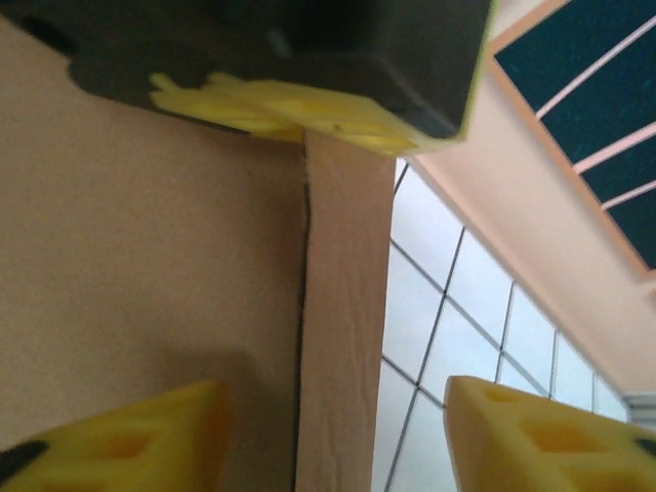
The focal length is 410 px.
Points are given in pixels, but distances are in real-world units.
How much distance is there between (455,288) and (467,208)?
0.111 meters

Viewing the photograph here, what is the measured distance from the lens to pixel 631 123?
1.150 ft

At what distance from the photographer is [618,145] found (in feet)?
1.206

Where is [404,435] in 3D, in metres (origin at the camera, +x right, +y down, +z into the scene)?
(0.060, 0.146, 0.318)

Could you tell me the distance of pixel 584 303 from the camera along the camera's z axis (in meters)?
0.519

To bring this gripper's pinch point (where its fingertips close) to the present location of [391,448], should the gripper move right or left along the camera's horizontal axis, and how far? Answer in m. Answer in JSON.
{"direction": "right", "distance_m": 0.046}

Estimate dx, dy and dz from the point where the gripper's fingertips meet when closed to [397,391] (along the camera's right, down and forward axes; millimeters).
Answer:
(54, 79, 232)

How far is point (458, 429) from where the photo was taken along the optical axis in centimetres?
8.6

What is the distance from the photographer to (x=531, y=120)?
38.2 cm

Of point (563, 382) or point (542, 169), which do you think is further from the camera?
point (563, 382)

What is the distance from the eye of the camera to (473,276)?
43.8 centimetres

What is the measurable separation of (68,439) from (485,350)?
1.341ft

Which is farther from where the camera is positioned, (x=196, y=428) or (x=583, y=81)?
(x=583, y=81)

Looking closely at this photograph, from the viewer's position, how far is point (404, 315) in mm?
356

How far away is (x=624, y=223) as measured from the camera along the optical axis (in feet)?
1.380

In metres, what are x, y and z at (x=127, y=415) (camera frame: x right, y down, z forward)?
(-0.037, 0.030, 0.073)

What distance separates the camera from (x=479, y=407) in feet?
0.244

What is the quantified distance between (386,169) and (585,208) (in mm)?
410

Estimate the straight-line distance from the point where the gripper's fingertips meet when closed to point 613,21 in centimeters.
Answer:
36.8

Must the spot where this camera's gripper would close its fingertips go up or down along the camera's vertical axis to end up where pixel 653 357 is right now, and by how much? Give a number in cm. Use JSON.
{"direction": "down", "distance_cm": 11.0}

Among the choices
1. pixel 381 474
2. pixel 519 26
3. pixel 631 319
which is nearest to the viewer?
pixel 381 474

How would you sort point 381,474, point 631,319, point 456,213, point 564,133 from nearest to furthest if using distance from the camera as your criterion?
point 381,474
point 564,133
point 456,213
point 631,319

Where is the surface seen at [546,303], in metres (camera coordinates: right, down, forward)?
(0.286, 0.070, 0.524)

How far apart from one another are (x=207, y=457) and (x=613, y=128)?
16.67 inches

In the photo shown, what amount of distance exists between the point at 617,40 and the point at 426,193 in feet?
0.646

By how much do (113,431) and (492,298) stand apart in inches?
17.20
